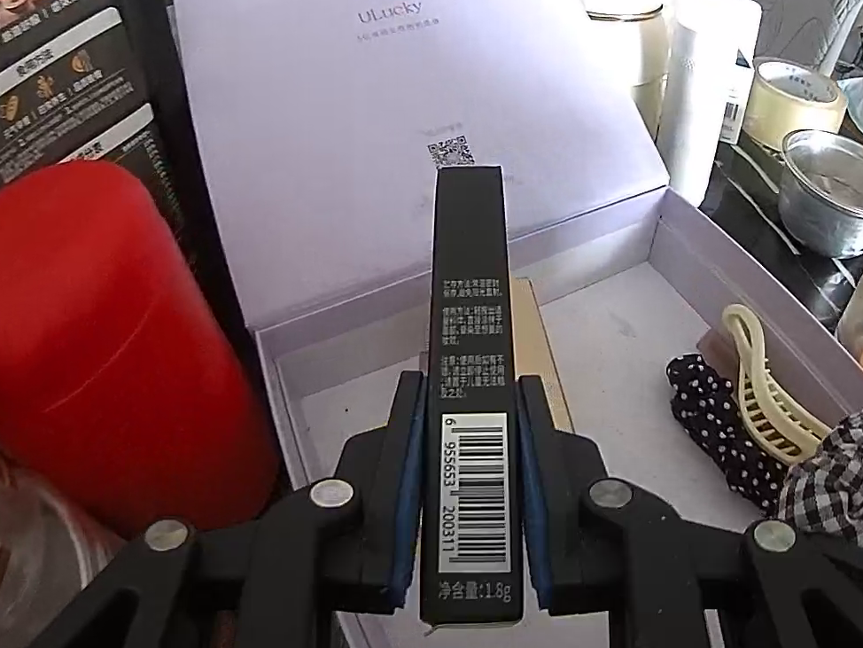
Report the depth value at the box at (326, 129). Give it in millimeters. 242
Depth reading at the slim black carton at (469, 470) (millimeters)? 96
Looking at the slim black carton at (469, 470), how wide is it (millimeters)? 17
